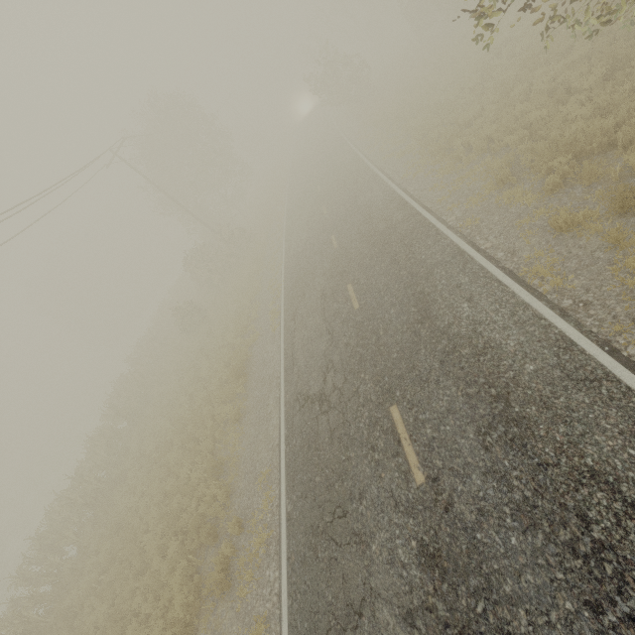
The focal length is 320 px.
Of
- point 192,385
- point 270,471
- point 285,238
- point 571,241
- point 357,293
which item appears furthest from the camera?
point 285,238

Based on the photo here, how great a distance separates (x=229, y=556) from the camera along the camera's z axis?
26.9ft

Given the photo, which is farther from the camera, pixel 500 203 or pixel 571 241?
pixel 500 203

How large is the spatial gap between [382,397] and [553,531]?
3813 millimetres

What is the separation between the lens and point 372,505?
616cm

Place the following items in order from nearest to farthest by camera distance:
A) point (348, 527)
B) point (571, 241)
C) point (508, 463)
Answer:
1. point (508, 463)
2. point (348, 527)
3. point (571, 241)

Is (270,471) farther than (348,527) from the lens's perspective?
Yes

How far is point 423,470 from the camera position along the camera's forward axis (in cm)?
589

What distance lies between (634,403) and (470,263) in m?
4.72

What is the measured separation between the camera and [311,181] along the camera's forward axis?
2652 cm

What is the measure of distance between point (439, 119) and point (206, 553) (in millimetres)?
20502

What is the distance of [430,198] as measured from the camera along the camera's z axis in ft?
39.8

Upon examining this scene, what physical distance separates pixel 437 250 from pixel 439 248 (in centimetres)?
9

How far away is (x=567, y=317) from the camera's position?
19.7 feet

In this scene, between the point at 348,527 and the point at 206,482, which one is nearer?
the point at 348,527

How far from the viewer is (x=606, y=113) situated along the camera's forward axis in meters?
8.48

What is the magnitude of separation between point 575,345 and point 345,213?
12.9m

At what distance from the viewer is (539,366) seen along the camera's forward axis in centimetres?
568

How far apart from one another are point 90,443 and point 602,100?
28244 mm

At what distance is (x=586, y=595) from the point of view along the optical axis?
3.74 metres
